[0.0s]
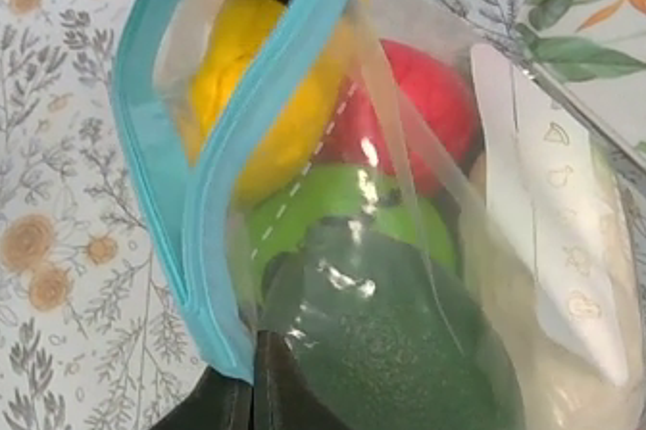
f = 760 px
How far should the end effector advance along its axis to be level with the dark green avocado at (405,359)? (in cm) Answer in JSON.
{"value_cm": 1.2}
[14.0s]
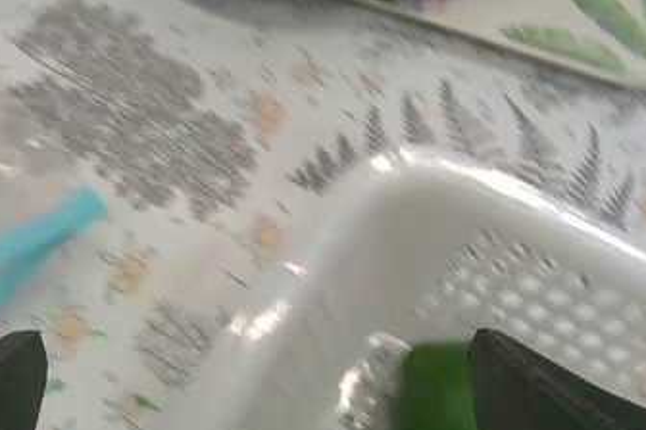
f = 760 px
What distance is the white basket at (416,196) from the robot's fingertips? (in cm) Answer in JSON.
{"value_cm": 10.2}
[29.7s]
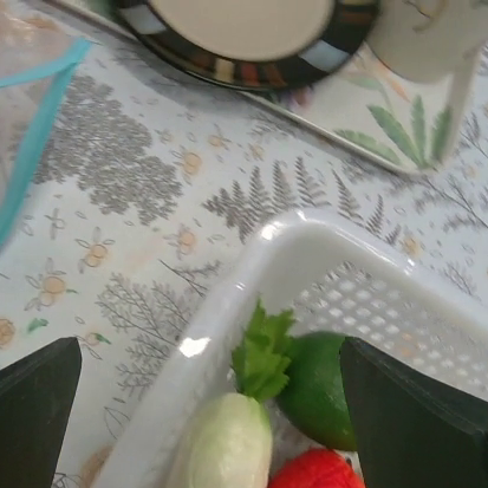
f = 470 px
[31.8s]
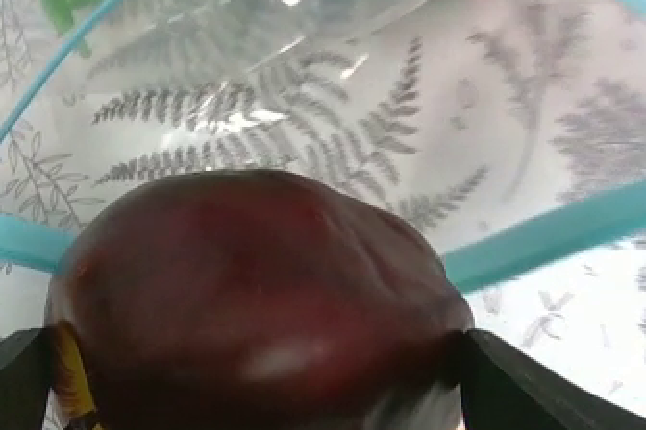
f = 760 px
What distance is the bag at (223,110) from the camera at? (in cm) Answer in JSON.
{"value_cm": 21.8}
